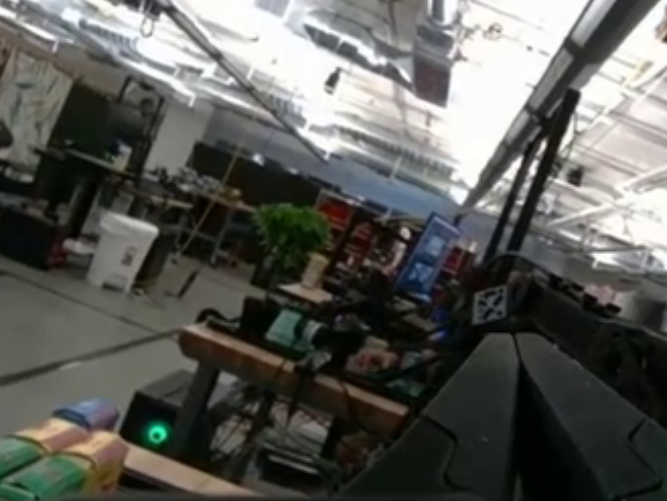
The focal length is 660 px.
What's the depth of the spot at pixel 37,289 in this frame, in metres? Somewhere near 4.967 m.
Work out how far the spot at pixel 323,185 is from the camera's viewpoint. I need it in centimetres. The depth is 576.5 cm.
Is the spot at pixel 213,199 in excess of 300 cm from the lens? Yes.
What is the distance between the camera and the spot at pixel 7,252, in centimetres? The camera is 550.2 cm from the spot at pixel 7,252.
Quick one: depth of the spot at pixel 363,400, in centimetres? It's roughly 176.8 cm from the lens.
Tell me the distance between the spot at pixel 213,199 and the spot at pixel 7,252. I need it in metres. It comes to 1.556 m.
